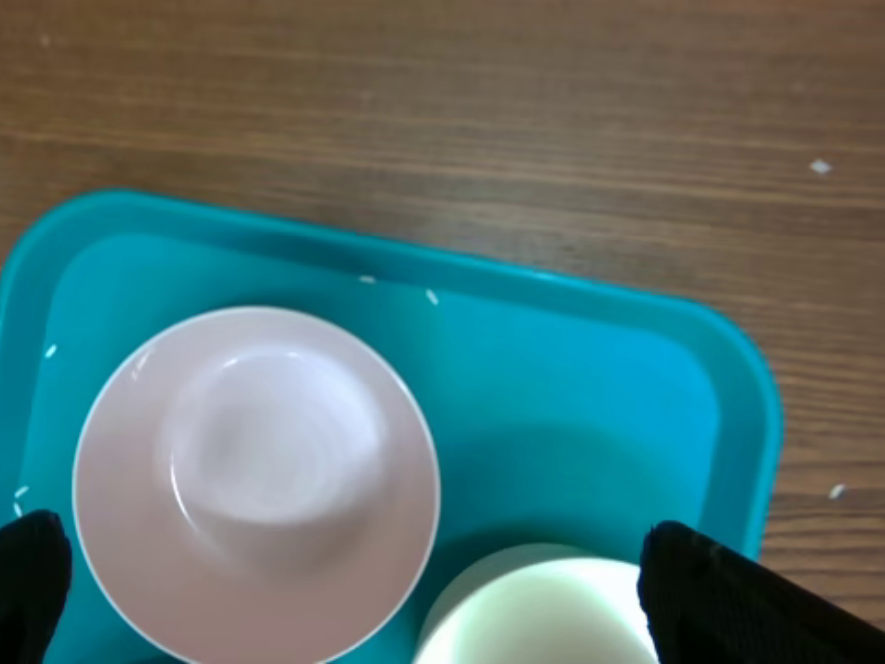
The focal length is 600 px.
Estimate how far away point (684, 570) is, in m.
0.084
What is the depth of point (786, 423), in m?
0.240
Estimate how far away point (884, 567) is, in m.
0.240
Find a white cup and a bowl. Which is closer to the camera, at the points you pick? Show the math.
White cup: at (541, 609), depth ≈ 19.2 cm
Bowl: at (257, 482), depth ≈ 23.6 cm
Depths: 19.2 < 23.6
Closer to the camera: white cup
